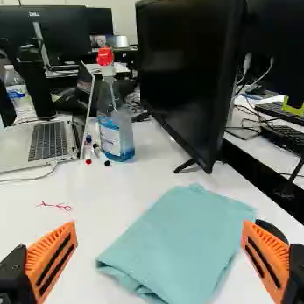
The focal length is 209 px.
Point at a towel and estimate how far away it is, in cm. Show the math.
Pixel: (182, 243)
Edges: (139, 217), (226, 271)
Span in the image = √((226 − 139)² + (271 − 217)²) = 102 px
Physical span ≈ 17.5 cm
Distance = focal length × physical span / span in the image = 209 × 17.5 / 102 = 35.9 cm
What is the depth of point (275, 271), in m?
0.127
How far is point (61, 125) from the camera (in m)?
0.761
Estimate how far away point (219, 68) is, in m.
0.363
